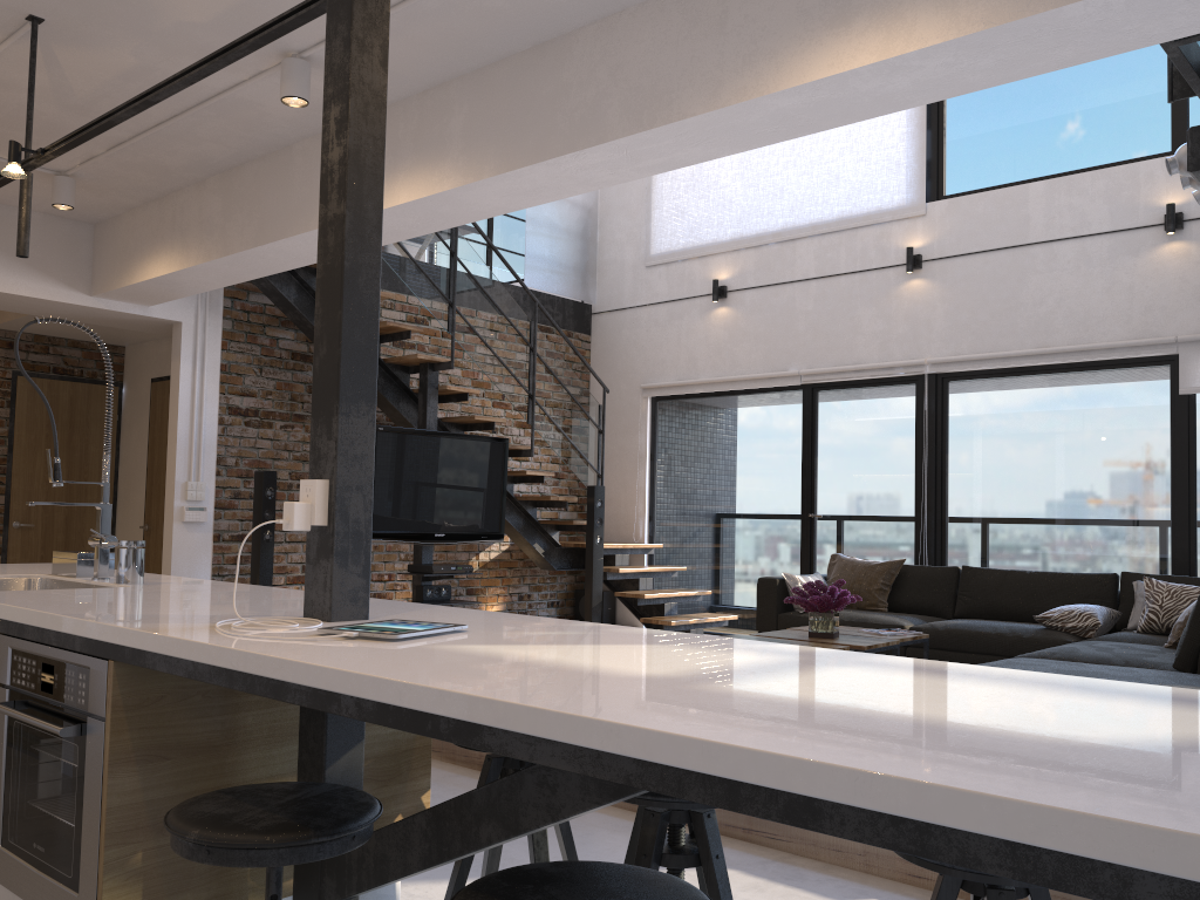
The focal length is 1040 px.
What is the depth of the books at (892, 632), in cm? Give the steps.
Endpoints: (858, 631), (921, 631)
True size ≈ 34.6 cm
Apparent size = 921 - 858 = 63 px
Distance = focal length × true size / apparent size = 1040 × 34.6 / 63 = 571.2 cm
